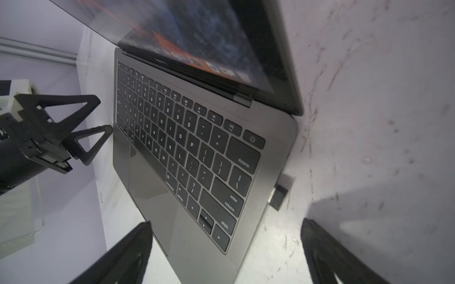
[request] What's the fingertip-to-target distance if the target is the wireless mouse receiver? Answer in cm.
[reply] 4.1 centimetres
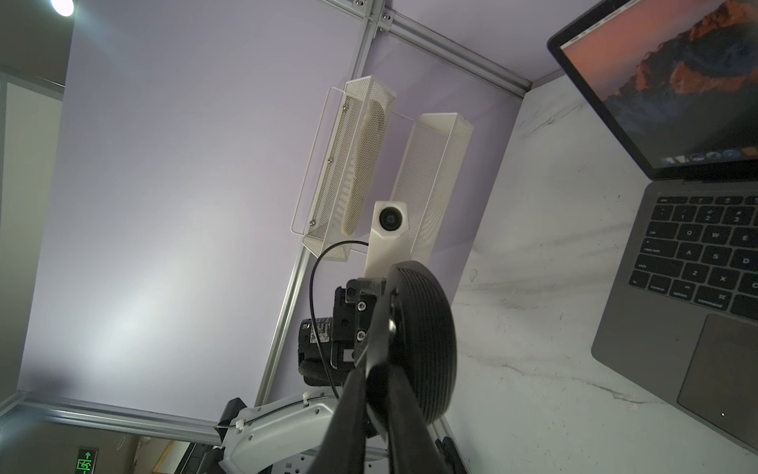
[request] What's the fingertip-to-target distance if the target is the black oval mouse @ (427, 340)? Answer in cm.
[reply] 2.3 centimetres
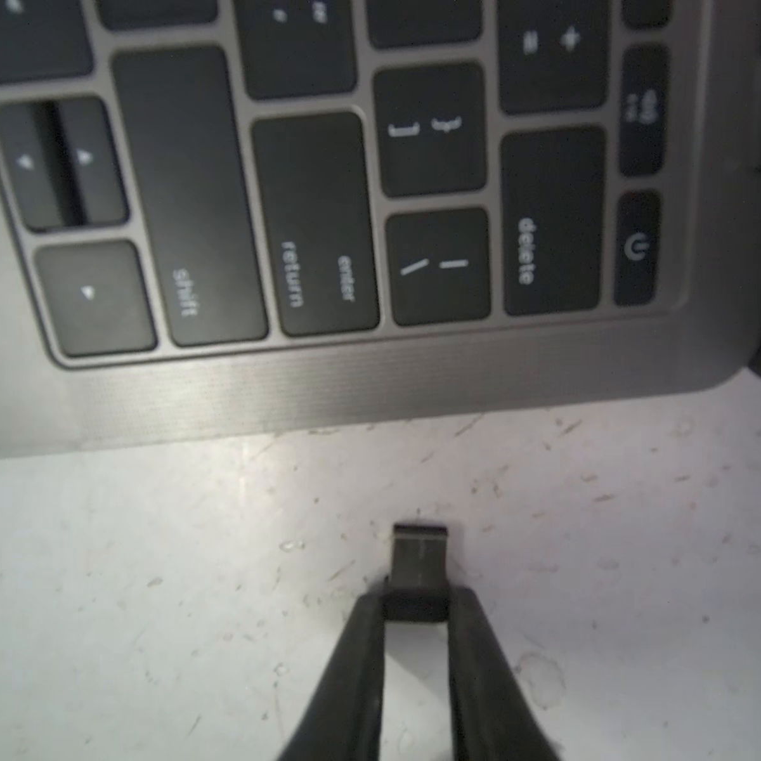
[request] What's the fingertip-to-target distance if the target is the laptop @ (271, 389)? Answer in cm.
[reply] 5.8 centimetres
